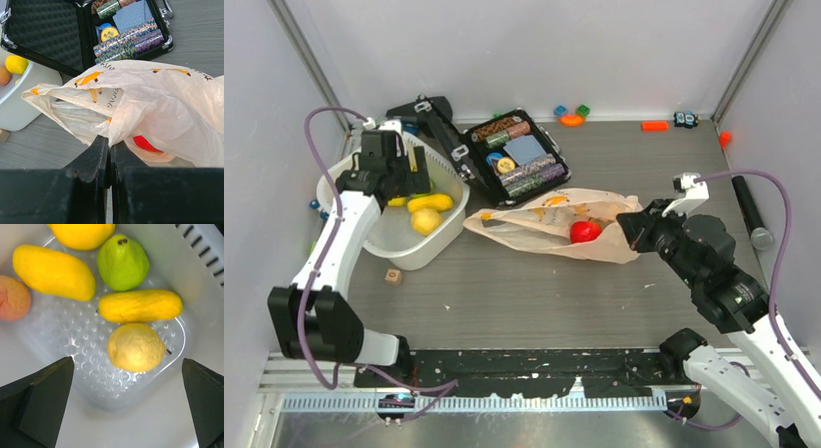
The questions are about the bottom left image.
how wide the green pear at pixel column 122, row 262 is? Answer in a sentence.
The physical width of the green pear at pixel column 122, row 262 comes out to 6.8 cm.
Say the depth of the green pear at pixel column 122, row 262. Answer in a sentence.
Along the camera's viewing axis, the green pear at pixel column 122, row 262 is 23.9 cm out.
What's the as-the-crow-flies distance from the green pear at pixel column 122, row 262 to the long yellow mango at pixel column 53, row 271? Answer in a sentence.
Taking depth into account, the green pear at pixel column 122, row 262 and the long yellow mango at pixel column 53, row 271 are 9.5 cm apart.
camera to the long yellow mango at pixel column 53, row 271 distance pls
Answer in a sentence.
From the viewpoint of this photo, the long yellow mango at pixel column 53, row 271 is 26.3 cm away.
